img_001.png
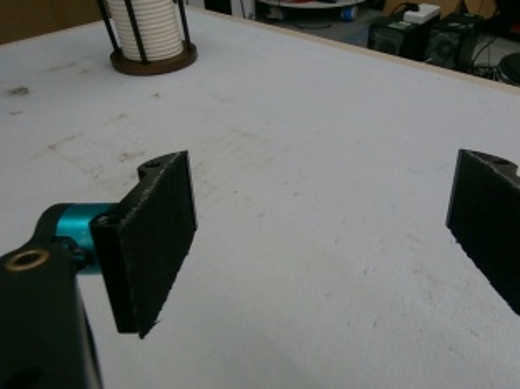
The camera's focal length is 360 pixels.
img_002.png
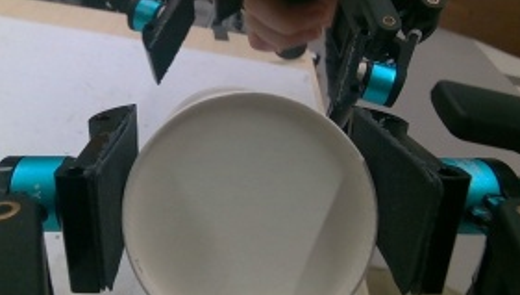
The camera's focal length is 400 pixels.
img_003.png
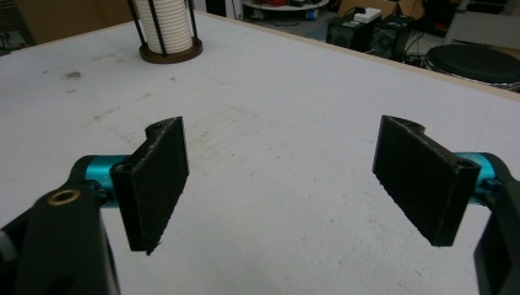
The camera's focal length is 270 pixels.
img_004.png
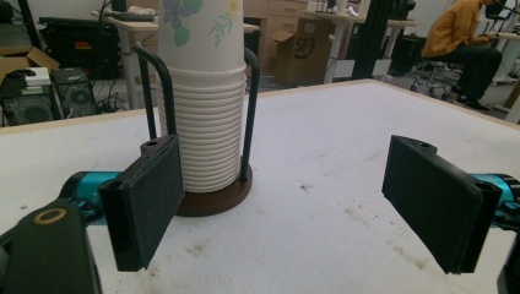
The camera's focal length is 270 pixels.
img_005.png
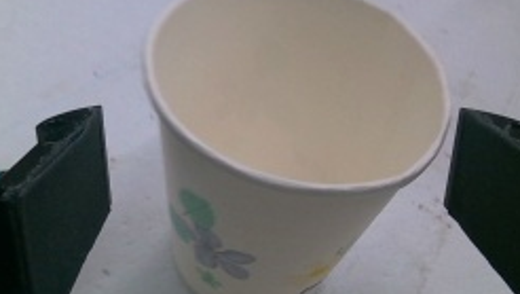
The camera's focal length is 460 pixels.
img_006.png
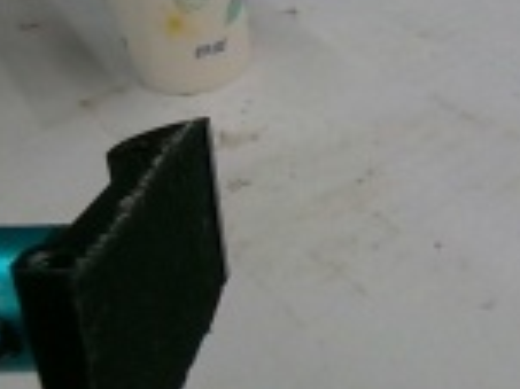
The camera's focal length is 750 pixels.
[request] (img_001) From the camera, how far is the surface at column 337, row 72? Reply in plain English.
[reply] The depth of the surface at column 337, row 72 is 42.5 centimeters.
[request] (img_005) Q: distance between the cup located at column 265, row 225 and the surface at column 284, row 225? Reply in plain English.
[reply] Measured point to point, the cup located at column 265, row 225 and the surface at column 284, row 225 are 0.4 centimeters apart.
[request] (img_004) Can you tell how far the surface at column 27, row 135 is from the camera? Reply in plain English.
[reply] The camera is separated from the surface at column 27, row 135 by 31.6 centimeters.
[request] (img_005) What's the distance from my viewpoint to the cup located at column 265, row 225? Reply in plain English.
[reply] The cup located at column 265, row 225 appears at a camera distance of 9.2 centimeters.
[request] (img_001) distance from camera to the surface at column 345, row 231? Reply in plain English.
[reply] Along the camera's viewing axis, the surface at column 345, row 231 is 23.2 centimeters out.
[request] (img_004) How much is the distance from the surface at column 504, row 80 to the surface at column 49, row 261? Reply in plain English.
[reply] The direct distance between the surface at column 504, row 80 and the surface at column 49, row 261 works out to 549.3 centimeters.
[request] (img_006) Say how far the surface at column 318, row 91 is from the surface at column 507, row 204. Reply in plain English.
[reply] The direct distance between the surface at column 318, row 91 and the surface at column 507, row 204 works out to 11.1 centimeters.
